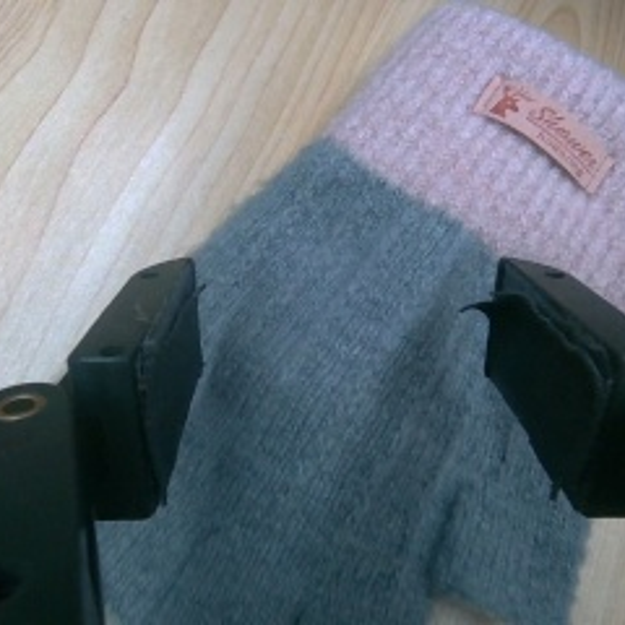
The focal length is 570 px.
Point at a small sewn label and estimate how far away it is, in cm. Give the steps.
Pixel: (511, 102)
Endpoints: (487, 86), (606, 171)
Size in pixels = sqrt((606 - 487)^2 + (171 - 86)^2) = 146 px
True size ≈ 3.1 cm
Depth = focal length * true size / size in pixels = 570 * 3.1 / 146 = 12.1 cm
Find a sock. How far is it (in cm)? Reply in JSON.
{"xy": [363, 503], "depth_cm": 10.8}
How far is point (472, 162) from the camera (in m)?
0.117
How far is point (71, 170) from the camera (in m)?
0.147
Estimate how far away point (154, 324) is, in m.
0.079
